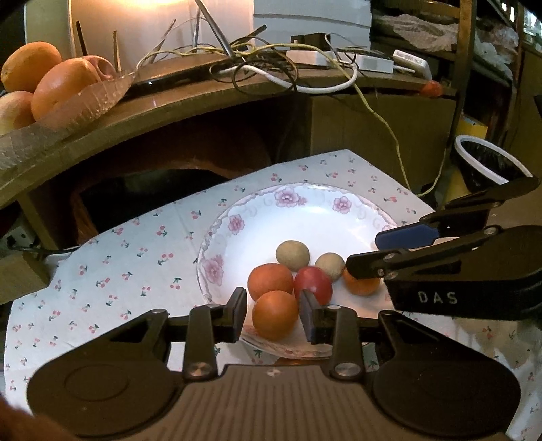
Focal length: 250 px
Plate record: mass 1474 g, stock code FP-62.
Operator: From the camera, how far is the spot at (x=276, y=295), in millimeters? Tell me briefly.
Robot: Depth: 161 mm.
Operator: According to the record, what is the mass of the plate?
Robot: 1474 g
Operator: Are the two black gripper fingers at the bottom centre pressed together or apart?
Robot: The two gripper fingers are apart, with a gap between them.
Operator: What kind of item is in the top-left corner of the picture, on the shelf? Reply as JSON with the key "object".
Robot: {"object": "clear bowl of round orange fruit"}
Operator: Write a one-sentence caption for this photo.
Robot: A black robotic gripper reaches towards a floral plate of small round fruit-like objects on a patterned cloth.
